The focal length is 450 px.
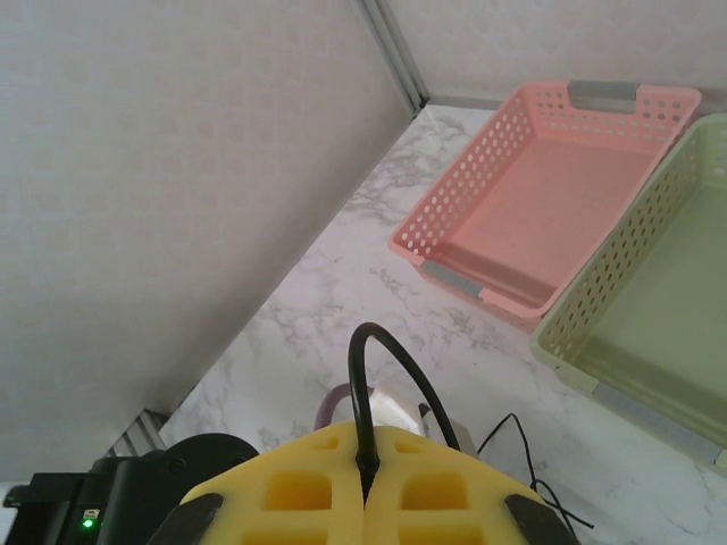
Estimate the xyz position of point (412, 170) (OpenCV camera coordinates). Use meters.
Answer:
(0.079, -0.168, 0.718)

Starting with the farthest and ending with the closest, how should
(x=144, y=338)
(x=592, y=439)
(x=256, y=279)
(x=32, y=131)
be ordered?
(x=256, y=279) > (x=144, y=338) > (x=32, y=131) > (x=592, y=439)

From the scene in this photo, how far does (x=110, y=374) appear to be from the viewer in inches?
25.55

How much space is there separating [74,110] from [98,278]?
0.212 meters

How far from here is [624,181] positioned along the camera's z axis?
20.20 inches

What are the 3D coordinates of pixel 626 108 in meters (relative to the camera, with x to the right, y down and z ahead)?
(0.295, -0.189, 0.500)

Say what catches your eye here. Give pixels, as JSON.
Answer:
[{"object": "black cable", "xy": [361, 386]}]

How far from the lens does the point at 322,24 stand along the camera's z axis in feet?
2.266

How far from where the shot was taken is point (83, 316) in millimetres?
597

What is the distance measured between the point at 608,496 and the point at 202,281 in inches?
23.11

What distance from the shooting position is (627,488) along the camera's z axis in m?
0.360

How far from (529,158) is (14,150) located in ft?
2.042

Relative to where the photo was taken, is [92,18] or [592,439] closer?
[592,439]

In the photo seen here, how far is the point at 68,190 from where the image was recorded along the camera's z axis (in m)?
0.538

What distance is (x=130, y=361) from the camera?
26.06 inches

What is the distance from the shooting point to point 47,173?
1.699 feet

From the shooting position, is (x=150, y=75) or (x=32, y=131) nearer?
(x=32, y=131)
